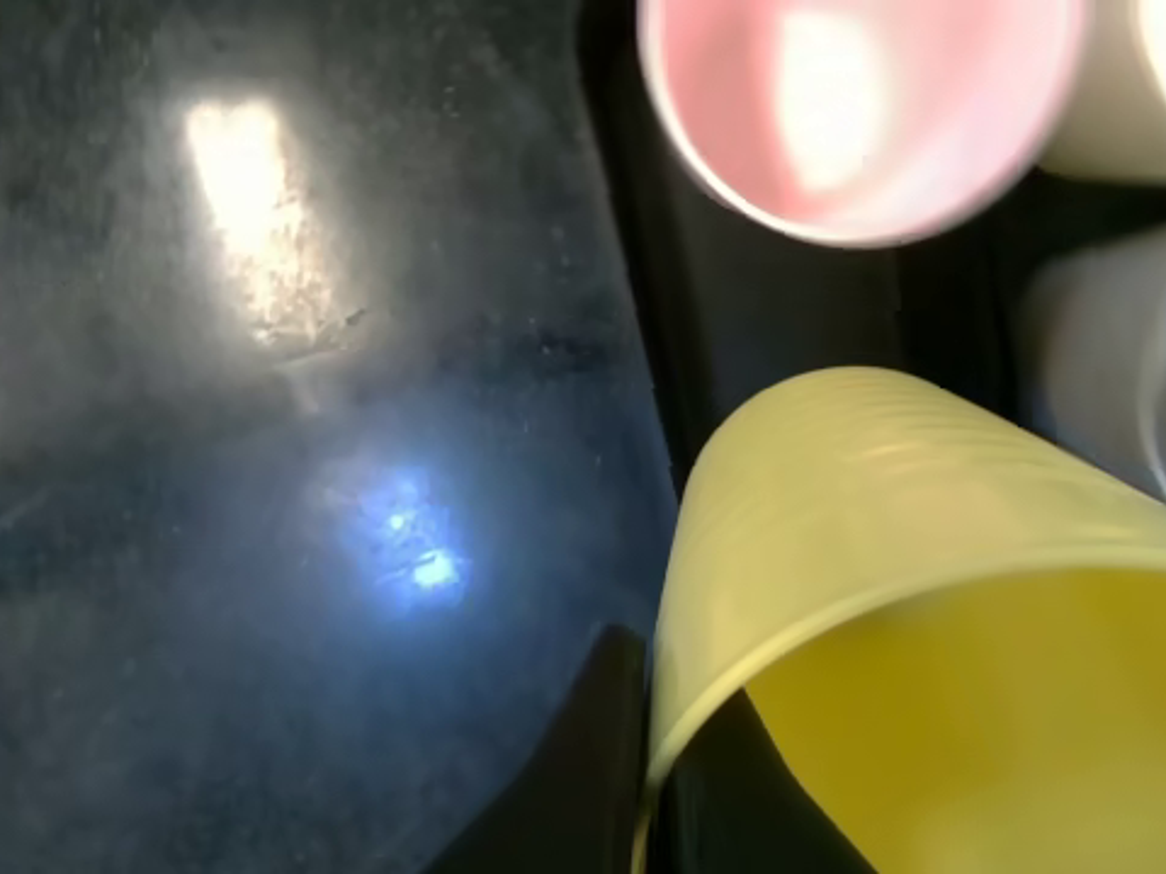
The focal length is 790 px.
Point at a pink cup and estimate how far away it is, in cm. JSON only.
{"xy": [858, 112], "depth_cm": 21.5}
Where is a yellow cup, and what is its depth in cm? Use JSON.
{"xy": [1070, 695], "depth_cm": 10.5}
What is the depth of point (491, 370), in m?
0.228
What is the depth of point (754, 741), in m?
0.069
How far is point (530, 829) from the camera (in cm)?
6.2
